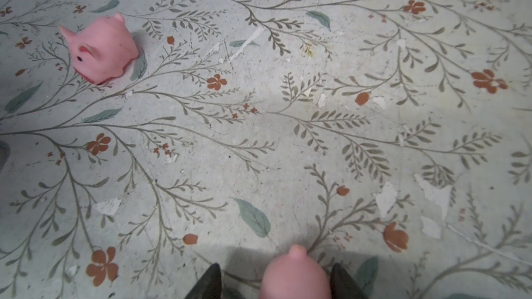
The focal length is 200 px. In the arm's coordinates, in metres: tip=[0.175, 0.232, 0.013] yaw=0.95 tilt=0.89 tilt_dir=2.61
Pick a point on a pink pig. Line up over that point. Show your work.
Pink pig: at (102, 48)
Going straight down, the gripper lands at: (273, 274)
Offset right in the picture ≈ -0.117 m
Offset up in the picture ≈ 0.129 m
Picture right, in the arm's axes = (cos(yaw), sin(yaw)) = (cos(0.95), sin(0.95)) = (0.582, 0.813)
Picture up, in the arm's axes = (-sin(yaw), cos(yaw)) = (-0.813, 0.582)
Move = offset right * picture right + offset up * picture up = -0.117 * (0.582, 0.813) + 0.129 * (-0.813, 0.582) = (-0.173, -0.020) m
New position = tip + move = (0.175, 0.232) + (-0.173, -0.020) = (0.002, 0.212) m
Length of the move = sqrt((-0.173)^2 + (-0.020)^2) = 0.174 m
Lined up before moving (within 0.02 m)? 0.174 >= 0.02, so no
